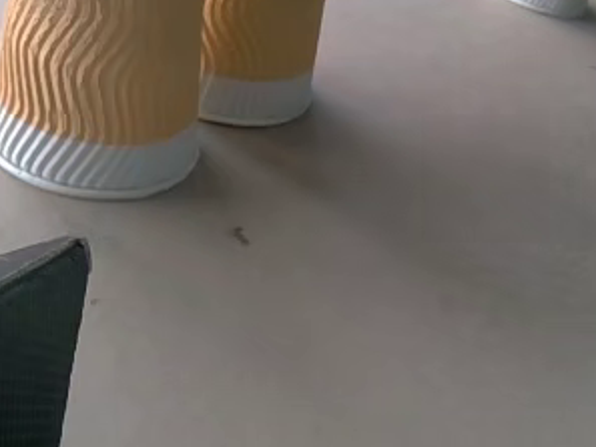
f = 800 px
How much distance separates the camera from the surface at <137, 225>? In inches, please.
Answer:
9.4
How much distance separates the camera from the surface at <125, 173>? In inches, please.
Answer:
9.6
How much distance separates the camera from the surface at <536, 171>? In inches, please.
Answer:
12.9
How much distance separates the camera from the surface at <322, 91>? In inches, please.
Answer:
13.3
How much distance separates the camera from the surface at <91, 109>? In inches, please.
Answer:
9.0
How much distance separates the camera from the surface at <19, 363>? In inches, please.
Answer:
3.1
